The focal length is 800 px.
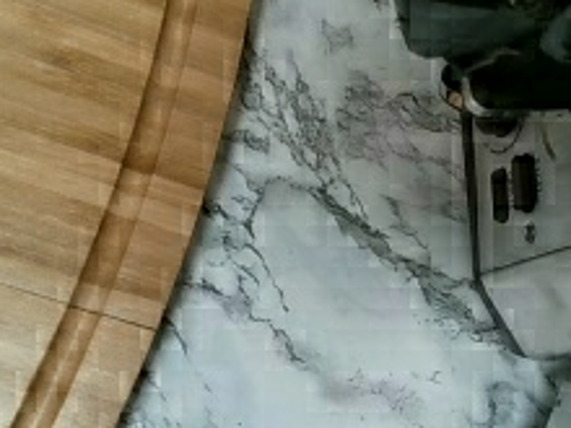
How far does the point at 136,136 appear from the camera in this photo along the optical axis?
25.0 cm

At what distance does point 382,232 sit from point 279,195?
3.8 centimetres

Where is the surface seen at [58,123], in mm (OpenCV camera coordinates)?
(-67, -27, 245)

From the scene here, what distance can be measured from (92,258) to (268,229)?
0.058m

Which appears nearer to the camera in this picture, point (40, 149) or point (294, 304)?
point (40, 149)

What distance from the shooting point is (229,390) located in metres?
0.254

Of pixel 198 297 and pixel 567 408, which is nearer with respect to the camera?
pixel 567 408

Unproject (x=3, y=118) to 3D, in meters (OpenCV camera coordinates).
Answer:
(-0.082, -0.028, 0.242)

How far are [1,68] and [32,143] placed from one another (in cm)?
2.5

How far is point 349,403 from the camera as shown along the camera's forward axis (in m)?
0.259

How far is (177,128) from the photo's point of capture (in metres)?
0.250

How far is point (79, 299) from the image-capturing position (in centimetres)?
23.5

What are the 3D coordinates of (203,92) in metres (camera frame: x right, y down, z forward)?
(-0.025, -0.038, 0.254)

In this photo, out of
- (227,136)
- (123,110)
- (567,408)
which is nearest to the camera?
(567,408)

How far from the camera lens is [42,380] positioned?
22.9 centimetres

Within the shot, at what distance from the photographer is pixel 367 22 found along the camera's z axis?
0.288 m

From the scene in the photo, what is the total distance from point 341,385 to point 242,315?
0.039m

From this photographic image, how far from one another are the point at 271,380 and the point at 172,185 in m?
0.069

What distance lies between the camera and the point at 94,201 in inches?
9.51

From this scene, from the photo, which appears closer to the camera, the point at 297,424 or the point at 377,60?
the point at 297,424

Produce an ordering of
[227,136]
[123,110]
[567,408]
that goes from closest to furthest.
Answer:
1. [567,408]
2. [123,110]
3. [227,136]

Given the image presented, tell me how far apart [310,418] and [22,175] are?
11.5cm

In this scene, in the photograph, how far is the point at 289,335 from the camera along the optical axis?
261mm
